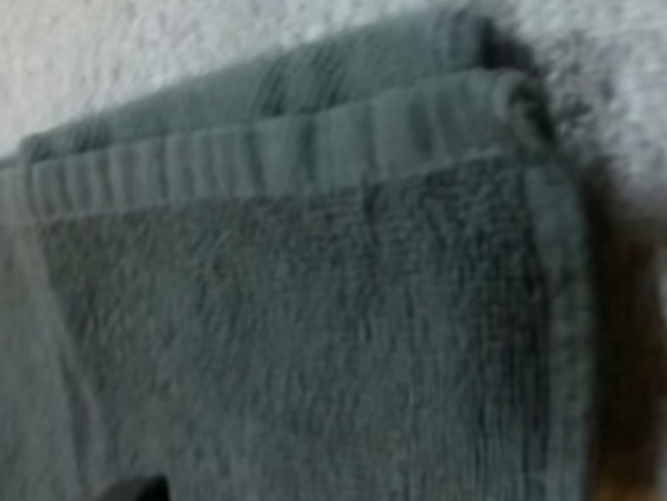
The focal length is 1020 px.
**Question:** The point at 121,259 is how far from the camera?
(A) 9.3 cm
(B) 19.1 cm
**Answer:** B

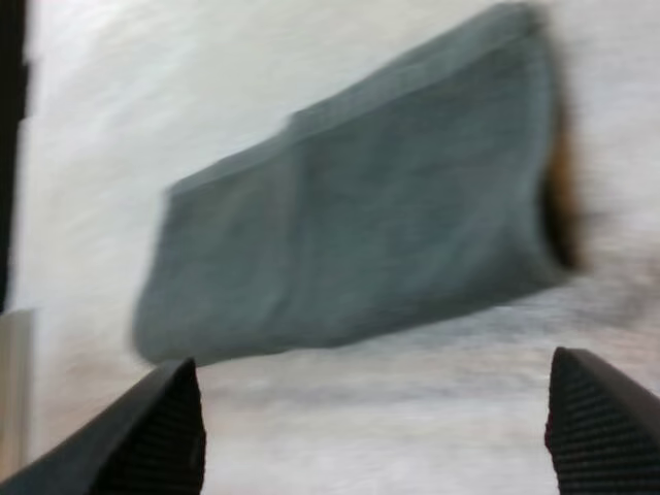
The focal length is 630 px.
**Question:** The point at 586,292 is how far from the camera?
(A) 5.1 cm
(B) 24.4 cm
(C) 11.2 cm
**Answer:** B

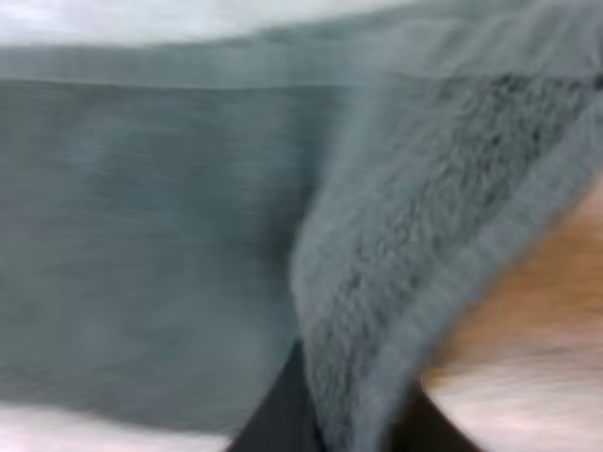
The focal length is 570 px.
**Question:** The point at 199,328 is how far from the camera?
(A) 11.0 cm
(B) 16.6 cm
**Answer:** B

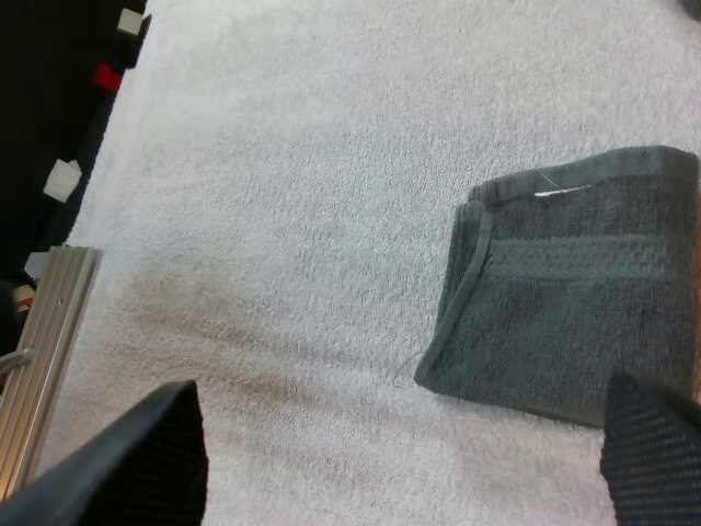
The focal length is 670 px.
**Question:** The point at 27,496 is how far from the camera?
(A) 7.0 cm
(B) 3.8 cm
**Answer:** A

